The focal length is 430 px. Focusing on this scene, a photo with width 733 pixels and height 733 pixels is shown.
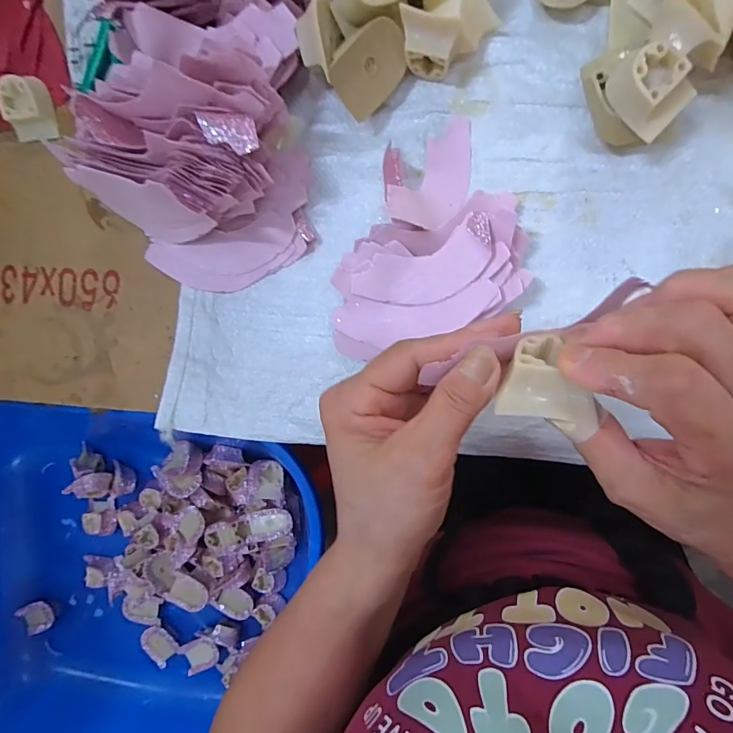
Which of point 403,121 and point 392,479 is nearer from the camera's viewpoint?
point 392,479

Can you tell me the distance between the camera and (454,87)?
33.0 cm

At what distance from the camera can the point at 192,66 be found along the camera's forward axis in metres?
0.283

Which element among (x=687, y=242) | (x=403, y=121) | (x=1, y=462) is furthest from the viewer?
(x=1, y=462)

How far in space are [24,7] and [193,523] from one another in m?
0.507

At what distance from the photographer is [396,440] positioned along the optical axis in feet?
0.580

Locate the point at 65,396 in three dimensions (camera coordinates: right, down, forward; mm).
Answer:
(-251, 29, 394)

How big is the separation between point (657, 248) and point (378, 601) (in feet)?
0.994

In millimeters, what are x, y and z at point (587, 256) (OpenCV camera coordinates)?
(165, -80, 306)

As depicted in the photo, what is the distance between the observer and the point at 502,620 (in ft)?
0.700

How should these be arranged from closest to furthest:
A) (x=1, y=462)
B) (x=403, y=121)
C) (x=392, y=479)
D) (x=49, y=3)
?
(x=392, y=479) → (x=403, y=121) → (x=49, y=3) → (x=1, y=462)

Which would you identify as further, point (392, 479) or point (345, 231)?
point (345, 231)

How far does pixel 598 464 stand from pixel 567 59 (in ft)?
0.970

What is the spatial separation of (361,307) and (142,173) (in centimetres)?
17.0

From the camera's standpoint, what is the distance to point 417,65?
32.2 centimetres

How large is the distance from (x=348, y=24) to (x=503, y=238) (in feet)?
0.583

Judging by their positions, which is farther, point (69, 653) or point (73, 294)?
point (69, 653)

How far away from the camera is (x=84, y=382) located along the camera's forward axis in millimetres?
392

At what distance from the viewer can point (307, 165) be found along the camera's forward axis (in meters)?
0.353

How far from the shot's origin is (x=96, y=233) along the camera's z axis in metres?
0.393

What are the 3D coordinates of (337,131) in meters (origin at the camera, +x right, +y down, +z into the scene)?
(-0.019, -0.177, 0.349)

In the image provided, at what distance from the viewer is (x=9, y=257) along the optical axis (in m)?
0.411

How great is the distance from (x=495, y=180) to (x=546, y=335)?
185 millimetres
